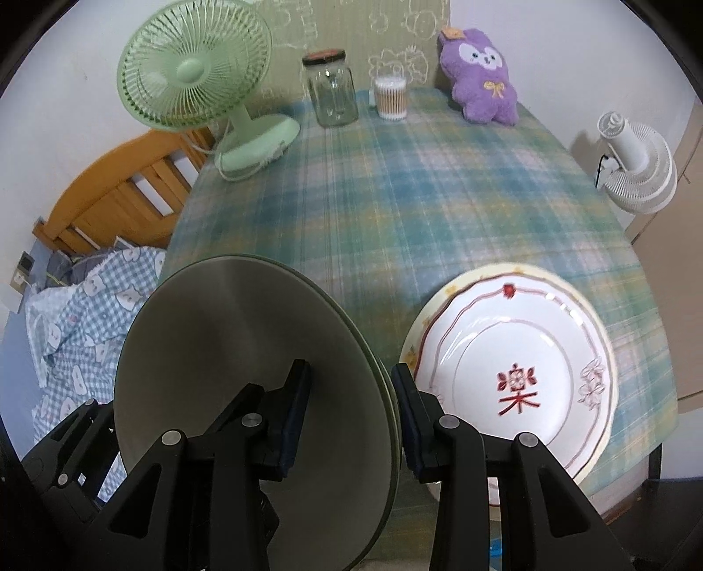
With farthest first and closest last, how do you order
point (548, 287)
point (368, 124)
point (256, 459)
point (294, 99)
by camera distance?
1. point (294, 99)
2. point (368, 124)
3. point (548, 287)
4. point (256, 459)

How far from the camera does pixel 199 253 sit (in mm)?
323

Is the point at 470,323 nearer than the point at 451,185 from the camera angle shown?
Yes

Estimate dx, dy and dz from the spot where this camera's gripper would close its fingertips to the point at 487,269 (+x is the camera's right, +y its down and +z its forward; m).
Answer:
(0.113, -0.063, 0.074)

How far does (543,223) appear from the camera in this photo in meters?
0.264

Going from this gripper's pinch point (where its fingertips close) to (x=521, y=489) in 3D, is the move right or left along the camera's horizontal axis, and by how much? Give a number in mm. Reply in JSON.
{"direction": "right", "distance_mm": 44}

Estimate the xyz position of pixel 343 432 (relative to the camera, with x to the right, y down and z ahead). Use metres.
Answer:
(-0.002, 0.051, 0.097)

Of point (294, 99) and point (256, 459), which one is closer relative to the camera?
point (256, 459)

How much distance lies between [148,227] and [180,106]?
0.630m

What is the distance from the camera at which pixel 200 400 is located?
0.386 feet

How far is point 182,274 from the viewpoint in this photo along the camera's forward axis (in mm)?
96

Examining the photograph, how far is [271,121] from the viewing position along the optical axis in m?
0.422

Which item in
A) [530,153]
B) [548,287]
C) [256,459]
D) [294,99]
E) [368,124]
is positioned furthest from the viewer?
[294,99]

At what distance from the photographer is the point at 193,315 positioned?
10.8 centimetres

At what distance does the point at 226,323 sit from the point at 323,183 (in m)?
0.282

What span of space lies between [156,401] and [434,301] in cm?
19.5

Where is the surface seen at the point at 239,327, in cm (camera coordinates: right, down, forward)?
(-5.0, 1.2, 11.5)

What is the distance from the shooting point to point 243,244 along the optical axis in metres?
0.315

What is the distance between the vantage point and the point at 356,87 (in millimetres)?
437

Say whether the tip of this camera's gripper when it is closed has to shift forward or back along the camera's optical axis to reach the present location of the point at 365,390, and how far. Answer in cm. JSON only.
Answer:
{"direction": "back", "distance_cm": 5.7}

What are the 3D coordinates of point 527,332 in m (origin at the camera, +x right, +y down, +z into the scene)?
(0.148, 0.026, 0.189)

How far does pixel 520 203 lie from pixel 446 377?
0.256 meters

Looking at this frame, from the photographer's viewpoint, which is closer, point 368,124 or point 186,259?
point 186,259

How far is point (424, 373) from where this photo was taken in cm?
17.1

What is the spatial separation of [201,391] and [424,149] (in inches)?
15.81

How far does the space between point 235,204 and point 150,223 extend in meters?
0.580

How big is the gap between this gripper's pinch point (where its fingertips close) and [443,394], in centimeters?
8.3
